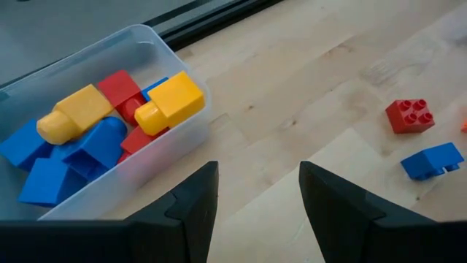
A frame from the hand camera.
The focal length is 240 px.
- left or right from the fingertips to the small yellow block at (176,103): left
- lateral gap from the gripper to the red block at (409,114): right: 16.9 centimeters
- distance from camera to the red block at (409,114): 24.1 centimeters
- distance, fingertips to the blue block at (54,182): 18.4 centimeters
- the small yellow block at (176,103) approach depth from the gripper tips: 9.6 centimeters
- fingers-to-small yellow block at (176,103) vertical offset, gripper frame: up: 1.2 centimeters
